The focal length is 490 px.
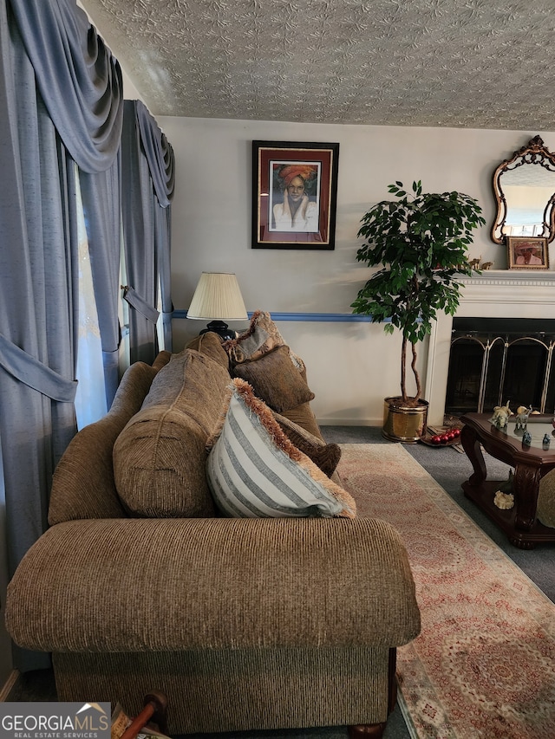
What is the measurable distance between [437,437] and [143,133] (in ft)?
9.02

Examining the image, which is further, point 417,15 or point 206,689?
point 417,15

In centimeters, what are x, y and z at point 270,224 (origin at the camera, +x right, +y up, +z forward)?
(-5, 110, 377)

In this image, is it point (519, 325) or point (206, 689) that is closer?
point (206, 689)

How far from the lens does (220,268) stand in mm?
3859

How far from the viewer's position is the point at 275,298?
389 centimetres

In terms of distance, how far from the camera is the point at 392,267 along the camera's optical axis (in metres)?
3.36

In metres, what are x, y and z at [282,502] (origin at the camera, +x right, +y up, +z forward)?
(0.01, -0.31, 1.16)

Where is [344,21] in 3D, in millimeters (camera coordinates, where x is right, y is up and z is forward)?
(284, 1472, 2090)

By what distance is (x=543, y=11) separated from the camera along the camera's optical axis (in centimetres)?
199

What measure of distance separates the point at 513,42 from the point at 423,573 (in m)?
2.40

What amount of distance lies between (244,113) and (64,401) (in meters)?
2.77

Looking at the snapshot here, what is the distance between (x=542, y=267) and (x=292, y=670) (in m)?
3.65

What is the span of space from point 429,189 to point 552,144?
98 cm

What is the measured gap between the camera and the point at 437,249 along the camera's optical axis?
3.27 metres

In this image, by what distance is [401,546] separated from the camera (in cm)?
106

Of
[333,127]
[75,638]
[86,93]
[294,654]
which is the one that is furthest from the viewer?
[333,127]

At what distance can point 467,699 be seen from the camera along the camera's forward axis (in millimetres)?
1452

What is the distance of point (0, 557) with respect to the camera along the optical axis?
142 cm

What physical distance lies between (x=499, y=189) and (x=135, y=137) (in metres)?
2.74

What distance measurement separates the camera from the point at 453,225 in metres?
3.21

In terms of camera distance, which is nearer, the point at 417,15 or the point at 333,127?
the point at 417,15

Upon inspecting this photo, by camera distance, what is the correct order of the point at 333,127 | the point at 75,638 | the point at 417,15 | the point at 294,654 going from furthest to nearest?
the point at 333,127 > the point at 417,15 > the point at 294,654 > the point at 75,638
